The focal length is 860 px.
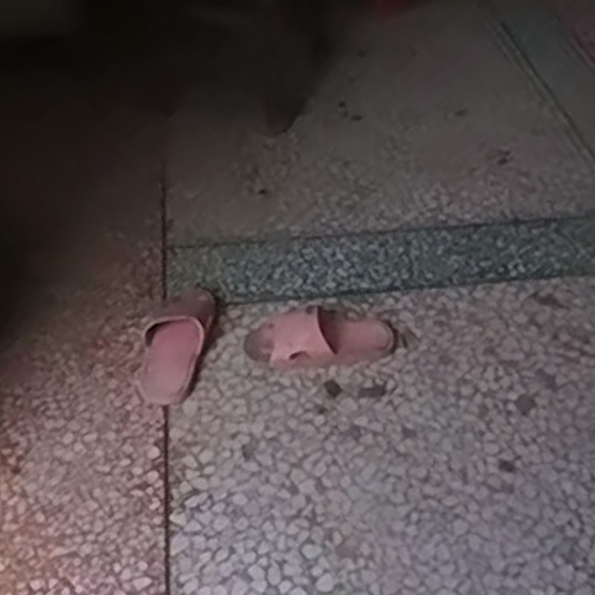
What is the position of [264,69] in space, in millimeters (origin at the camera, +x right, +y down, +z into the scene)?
(-63, -439, 1650)

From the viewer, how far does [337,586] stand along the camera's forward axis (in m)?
0.959

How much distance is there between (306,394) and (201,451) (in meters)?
0.164

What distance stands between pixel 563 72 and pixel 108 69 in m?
0.928

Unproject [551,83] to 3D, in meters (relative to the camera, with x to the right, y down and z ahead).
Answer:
(0.528, -0.444, 1.763)

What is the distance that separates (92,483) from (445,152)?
878mm

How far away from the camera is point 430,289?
1.322 metres

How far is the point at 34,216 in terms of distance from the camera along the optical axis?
1.386m

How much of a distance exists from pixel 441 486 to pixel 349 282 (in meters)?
0.391

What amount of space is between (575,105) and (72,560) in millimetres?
1250

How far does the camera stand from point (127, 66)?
1.623 m

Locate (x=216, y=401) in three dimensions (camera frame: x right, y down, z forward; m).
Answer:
(-0.109, 0.140, 1.158)

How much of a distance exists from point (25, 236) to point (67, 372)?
0.900ft

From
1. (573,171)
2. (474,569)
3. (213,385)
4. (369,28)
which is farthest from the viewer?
(369,28)

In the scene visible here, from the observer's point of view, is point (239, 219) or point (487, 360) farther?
point (239, 219)

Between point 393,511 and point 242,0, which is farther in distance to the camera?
point 242,0

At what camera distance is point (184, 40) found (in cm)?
164.8

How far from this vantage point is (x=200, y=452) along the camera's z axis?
3.602 feet

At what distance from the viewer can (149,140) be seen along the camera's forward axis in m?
1.587

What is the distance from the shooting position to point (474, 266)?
135.7cm

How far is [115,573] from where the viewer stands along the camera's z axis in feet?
3.188

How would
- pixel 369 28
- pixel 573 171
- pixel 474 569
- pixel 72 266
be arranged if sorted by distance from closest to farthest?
pixel 474 569 < pixel 72 266 < pixel 573 171 < pixel 369 28

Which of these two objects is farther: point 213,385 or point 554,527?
point 213,385
